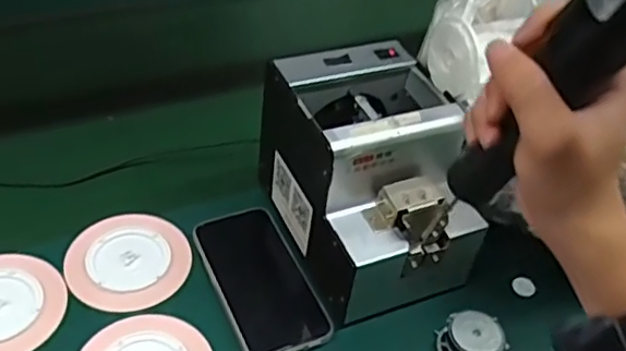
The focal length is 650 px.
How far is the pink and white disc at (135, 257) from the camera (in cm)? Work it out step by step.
Edge pixels: (63, 263), (192, 263)
Actual span ≈ 10.8 cm
Span in the image = 192 − 63 = 129 px
Distance = focal length × actual span / span in the image = 650 × 10.8 / 129 = 54.4 cm
